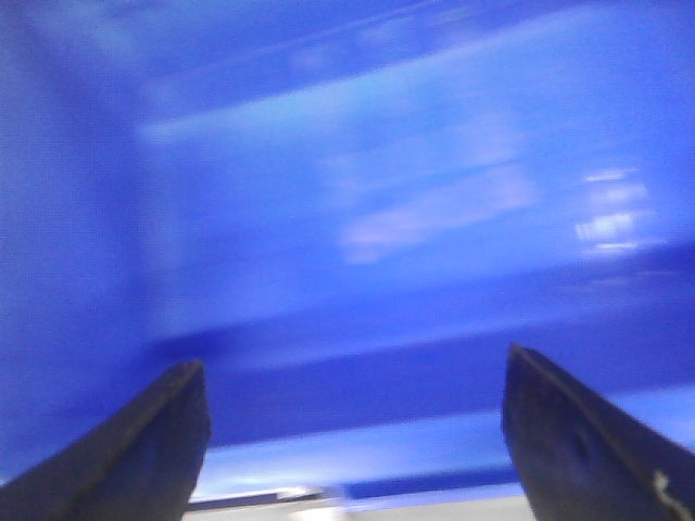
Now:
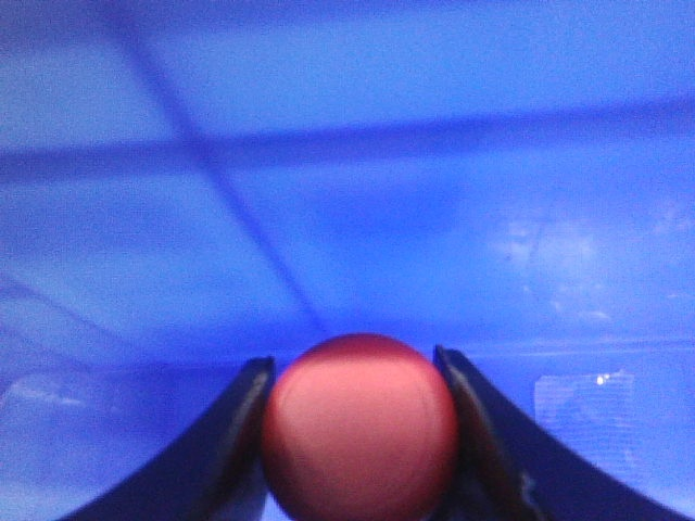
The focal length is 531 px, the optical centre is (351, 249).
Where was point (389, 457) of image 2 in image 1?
out of view
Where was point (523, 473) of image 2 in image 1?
on the gripper
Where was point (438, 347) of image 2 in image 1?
on the gripper
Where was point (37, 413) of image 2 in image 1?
[182, 91]
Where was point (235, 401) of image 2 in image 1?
on the gripper
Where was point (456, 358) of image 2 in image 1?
on the gripper
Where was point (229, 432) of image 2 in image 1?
on the gripper
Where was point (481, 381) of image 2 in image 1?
on the gripper
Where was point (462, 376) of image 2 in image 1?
on the gripper
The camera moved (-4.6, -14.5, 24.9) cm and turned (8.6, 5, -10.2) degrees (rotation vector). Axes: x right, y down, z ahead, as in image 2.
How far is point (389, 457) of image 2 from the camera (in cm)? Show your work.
Same point in image 1: out of view, so can't triangulate
Estimated depth ≈ 8.6 cm
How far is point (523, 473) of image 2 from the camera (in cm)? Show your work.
Same point in image 1: it moves with the camera, so can't triangulate
Estimated depth ≈ 7.0 cm
